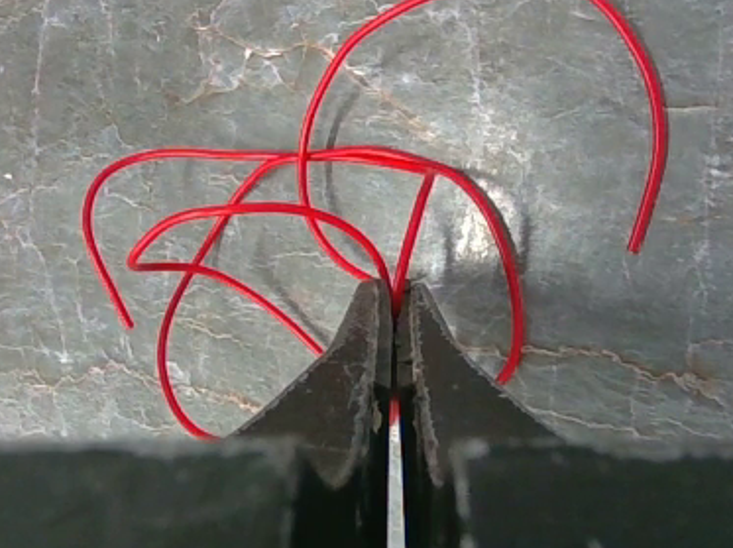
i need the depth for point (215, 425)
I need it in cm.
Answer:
The camera is 20 cm from point (215, 425).
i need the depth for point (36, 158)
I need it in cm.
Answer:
The camera is 22 cm from point (36, 158).
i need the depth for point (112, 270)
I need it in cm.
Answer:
The camera is 21 cm from point (112, 270).
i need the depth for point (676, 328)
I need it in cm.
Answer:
The camera is 14 cm from point (676, 328).
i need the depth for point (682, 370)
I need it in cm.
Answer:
The camera is 14 cm from point (682, 370).
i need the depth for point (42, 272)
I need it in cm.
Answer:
The camera is 23 cm from point (42, 272).
